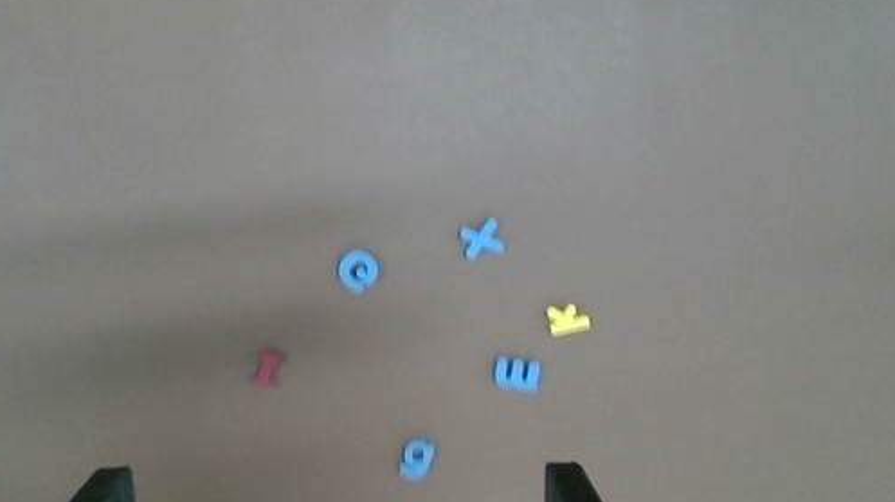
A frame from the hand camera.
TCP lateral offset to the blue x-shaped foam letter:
93 mm to the right
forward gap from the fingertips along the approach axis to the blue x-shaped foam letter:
414 mm
